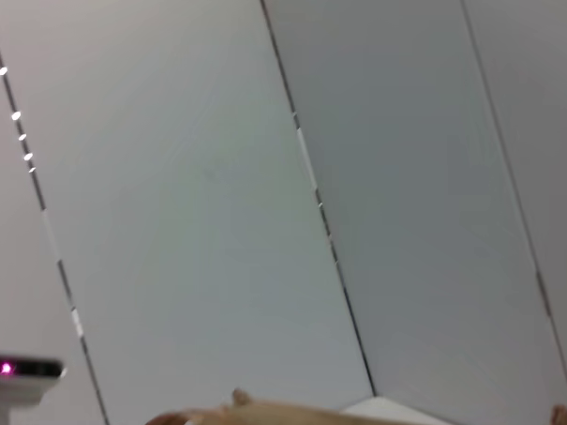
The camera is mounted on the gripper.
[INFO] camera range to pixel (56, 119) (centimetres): 81.2
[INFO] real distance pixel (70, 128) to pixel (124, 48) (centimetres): 14.4
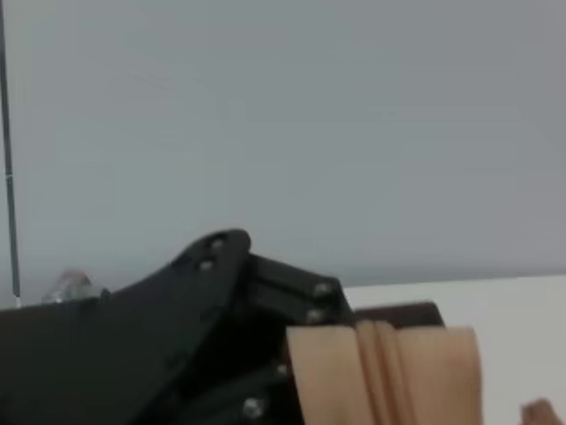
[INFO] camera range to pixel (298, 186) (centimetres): 72.6
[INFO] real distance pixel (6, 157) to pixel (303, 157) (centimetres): 19.2
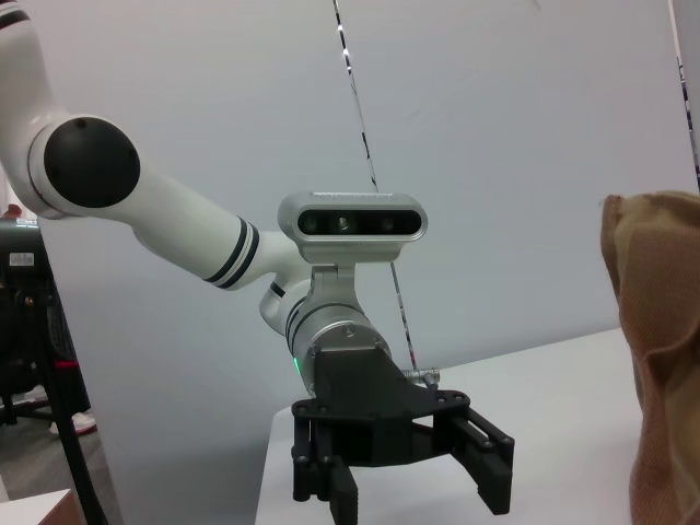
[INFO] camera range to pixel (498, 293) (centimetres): 86.4
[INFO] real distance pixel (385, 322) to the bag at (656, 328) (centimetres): 50.8
